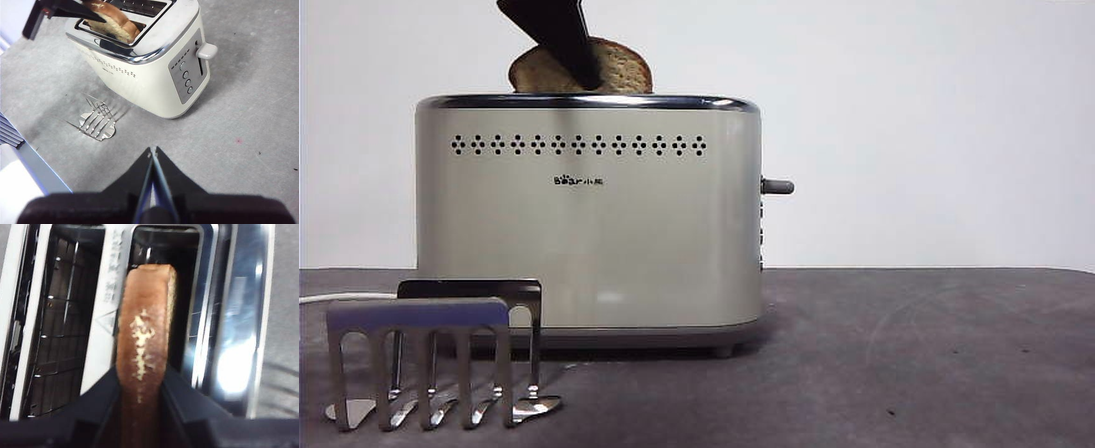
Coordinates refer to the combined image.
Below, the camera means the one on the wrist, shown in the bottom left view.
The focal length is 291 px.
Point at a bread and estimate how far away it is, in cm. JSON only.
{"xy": [145, 323], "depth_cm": 9.5}
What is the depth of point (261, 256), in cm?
13.6
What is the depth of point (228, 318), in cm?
13.7
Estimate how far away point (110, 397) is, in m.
0.09
